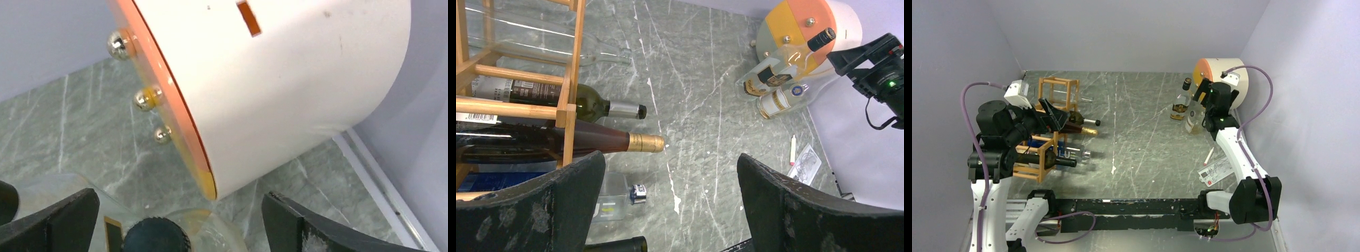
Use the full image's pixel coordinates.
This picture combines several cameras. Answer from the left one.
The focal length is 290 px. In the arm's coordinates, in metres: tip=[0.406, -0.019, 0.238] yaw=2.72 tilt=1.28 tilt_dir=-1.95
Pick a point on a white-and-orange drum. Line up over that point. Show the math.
White-and-orange drum: at (278, 88)
Going straight down, the gripper lands at: (213, 249)
Gap right in the image ≈ 0.058 m
Gap up in the image ≈ 0.073 m
Image right, in the arm's axes = (cos(yaw), sin(yaw)) = (cos(2.72), sin(2.72)) = (-0.912, 0.409)
Image up, in the arm's axes = (-sin(yaw), cos(yaw)) = (-0.409, -0.912)
Move = gap right × image right + gap up × image up = 0.058 × (-0.912, 0.409) + 0.073 × (-0.409, -0.912) = (-0.083, -0.043) m
New position = tip + move = (0.406, -0.019) + (-0.083, -0.043) = (0.323, -0.062) m
Distance to move = √((-0.083)² + (-0.043)²) = 0.093 m
Lined up already (within 0.02 m)? 0.093 ≥ 0.02, so no
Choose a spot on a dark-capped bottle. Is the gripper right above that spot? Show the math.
Dark-capped bottle: at (155, 251)
Going straight down, the gripper lands at: (213, 249)
Gap right in the image ≈ -0.005 m
Gap up in the image ≈ -0.028 m
Image right, in the arm's axes = (cos(yaw), sin(yaw)) = (cos(2.72), sin(2.72)) = (-0.912, 0.409)
Image up, in the arm's axes = (-sin(yaw), cos(yaw)) = (-0.409, -0.912)
Move = gap right × image right + gap up × image up = -0.005 × (-0.912, 0.409) + (-0.028) × (-0.409, -0.912) = (0.016, 0.023) m
New position = tip + move = (0.406, -0.019) + (0.016, 0.023) = (0.422, 0.004) m
Distance to move = √(0.016² + 0.023²) = 0.028 m
Lined up (within 0.02 m)? 0.028 ≥ 0.02, so no
